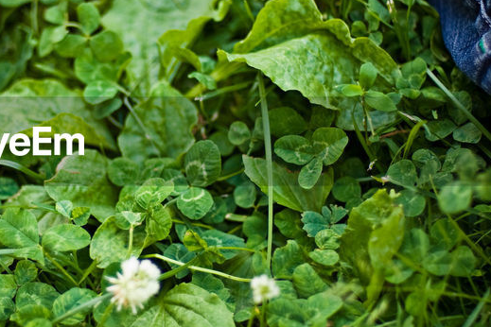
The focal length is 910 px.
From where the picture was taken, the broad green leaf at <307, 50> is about 40.2 centimeters away.
